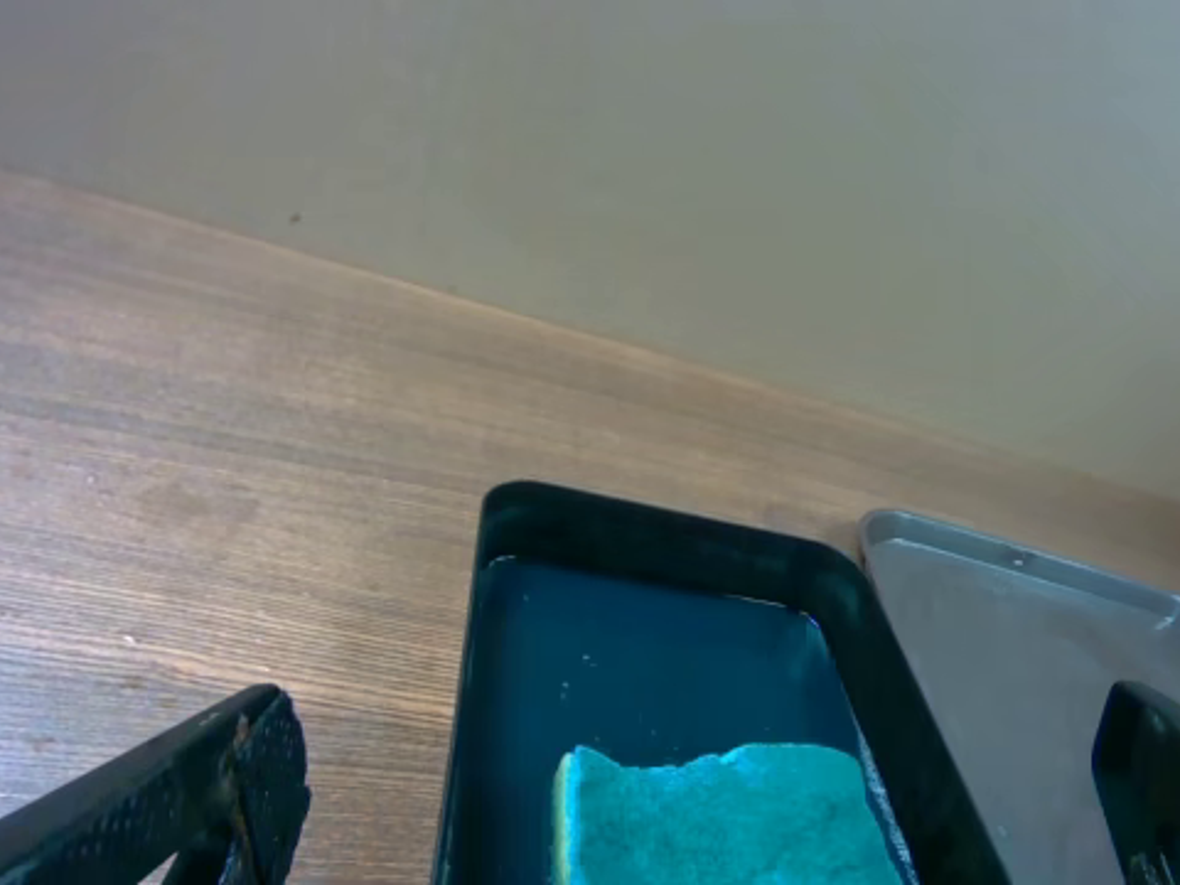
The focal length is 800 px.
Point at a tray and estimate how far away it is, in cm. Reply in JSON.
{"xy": [679, 637], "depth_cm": 36.4}
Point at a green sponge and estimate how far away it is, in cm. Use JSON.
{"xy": [751, 814], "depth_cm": 25.8}
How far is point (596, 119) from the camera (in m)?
0.53
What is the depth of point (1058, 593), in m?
0.53
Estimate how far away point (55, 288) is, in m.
0.42
